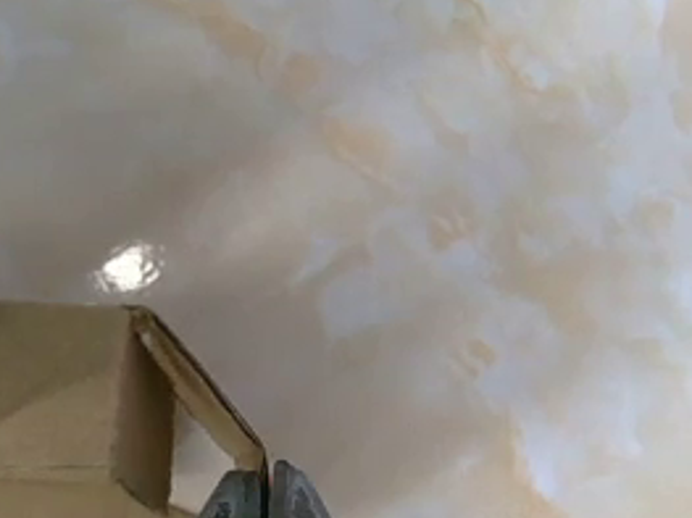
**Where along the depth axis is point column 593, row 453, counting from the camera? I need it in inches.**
9.2 inches

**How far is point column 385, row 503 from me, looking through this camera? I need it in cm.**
22.5 centimetres

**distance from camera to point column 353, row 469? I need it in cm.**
22.4 centimetres

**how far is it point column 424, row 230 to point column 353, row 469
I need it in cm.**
5.5 centimetres

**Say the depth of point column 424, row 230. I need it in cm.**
23.0 centimetres

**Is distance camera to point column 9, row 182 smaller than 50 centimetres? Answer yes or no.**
yes

